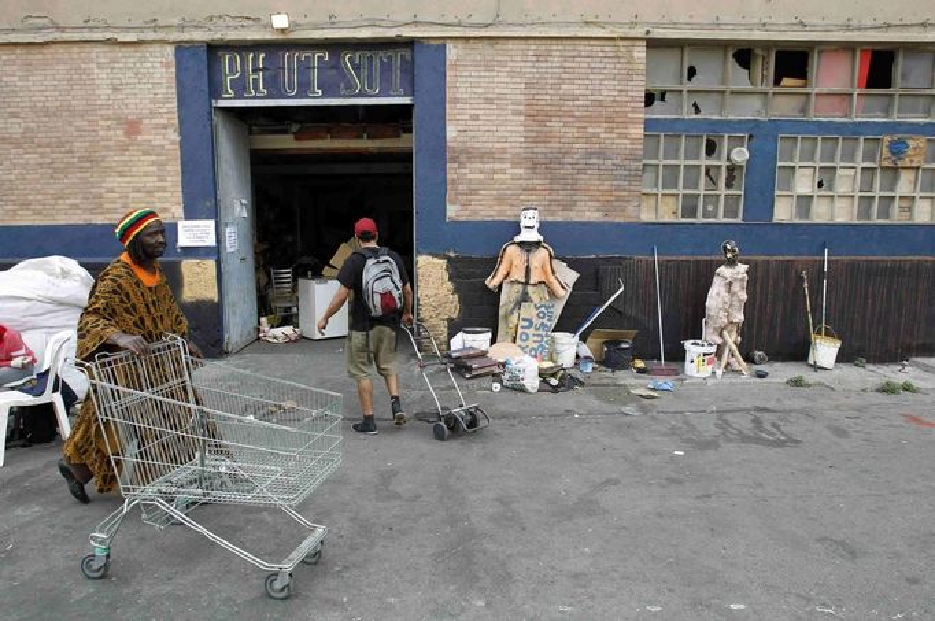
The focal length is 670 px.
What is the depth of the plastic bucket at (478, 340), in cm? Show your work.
Endpoints: (461, 332), (491, 332)
Physical size ≈ 38.2 cm
Size in pixels = 491 − 461 = 30 px
Distance from the camera = focal length × physical size ÷ size in pixels = 670 × 38.2 ÷ 30 = 853.1 cm
